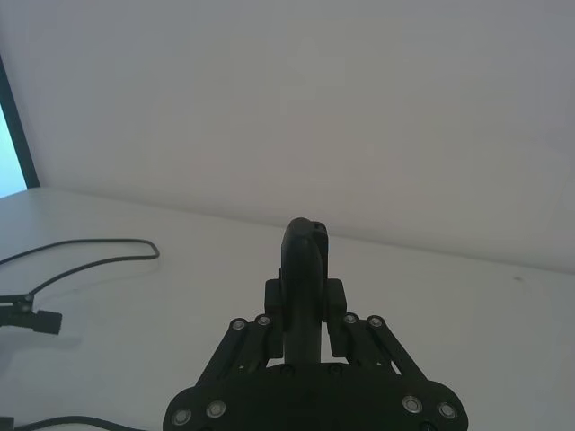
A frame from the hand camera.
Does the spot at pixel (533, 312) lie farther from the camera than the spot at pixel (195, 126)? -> No.
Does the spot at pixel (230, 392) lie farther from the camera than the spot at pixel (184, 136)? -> No.
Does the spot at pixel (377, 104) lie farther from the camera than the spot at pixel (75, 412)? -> Yes.
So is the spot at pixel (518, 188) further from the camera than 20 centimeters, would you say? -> Yes.
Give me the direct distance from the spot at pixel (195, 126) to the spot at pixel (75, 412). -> It's about 45.2 centimeters.
